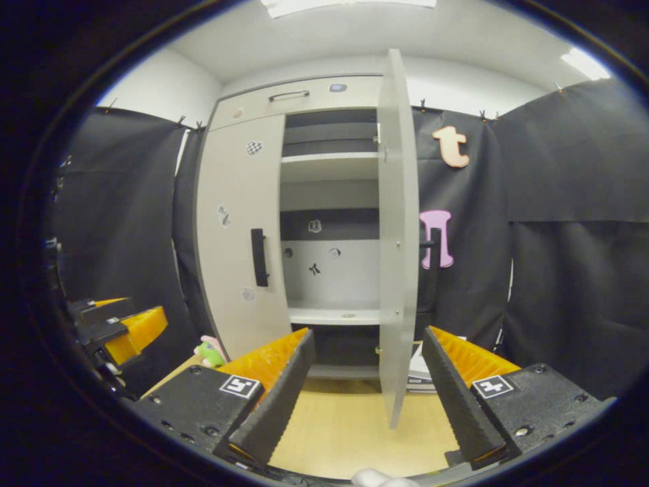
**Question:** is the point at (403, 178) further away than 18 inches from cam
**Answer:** no

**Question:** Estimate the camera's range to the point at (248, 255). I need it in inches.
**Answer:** around 20.0 inches

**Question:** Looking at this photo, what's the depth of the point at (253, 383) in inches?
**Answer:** around 2.8 inches

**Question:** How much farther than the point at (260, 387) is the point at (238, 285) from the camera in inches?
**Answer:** around 17.7 inches

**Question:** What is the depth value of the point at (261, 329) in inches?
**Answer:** around 21.1 inches

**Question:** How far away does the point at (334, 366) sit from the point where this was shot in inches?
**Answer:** around 24.2 inches

